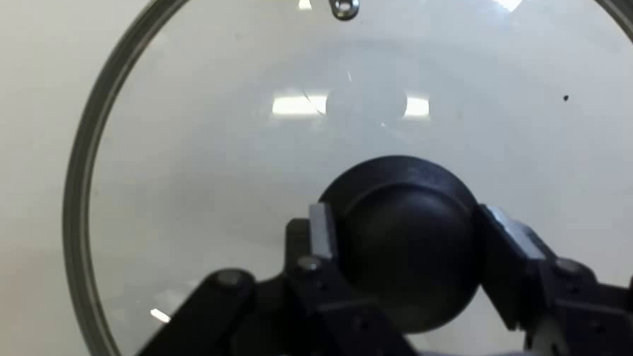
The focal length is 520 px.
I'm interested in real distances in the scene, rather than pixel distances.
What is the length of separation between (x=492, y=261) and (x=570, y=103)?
18.7 centimetres

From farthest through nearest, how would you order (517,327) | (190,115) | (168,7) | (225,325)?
1. (190,115)
2. (168,7)
3. (517,327)
4. (225,325)

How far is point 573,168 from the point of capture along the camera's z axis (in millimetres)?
307

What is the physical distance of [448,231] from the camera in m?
0.156

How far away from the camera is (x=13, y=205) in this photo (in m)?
0.309

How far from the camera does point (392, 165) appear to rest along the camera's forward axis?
0.562 ft

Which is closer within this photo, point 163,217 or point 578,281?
point 578,281

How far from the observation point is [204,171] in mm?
299

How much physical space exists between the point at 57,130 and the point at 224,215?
112mm

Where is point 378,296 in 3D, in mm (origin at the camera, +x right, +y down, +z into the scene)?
(18, 35, 155)

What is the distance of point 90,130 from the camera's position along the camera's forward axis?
207 millimetres

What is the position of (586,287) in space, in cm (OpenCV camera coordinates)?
(6.1, 2.5, 12.0)

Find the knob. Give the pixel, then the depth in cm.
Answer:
(407, 242), 15.4 cm

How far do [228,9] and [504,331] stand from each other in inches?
9.79

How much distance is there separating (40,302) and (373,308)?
0.282 m

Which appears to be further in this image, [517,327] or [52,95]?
[52,95]

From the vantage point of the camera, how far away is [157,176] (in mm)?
298

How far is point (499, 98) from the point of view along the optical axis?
11.85 inches
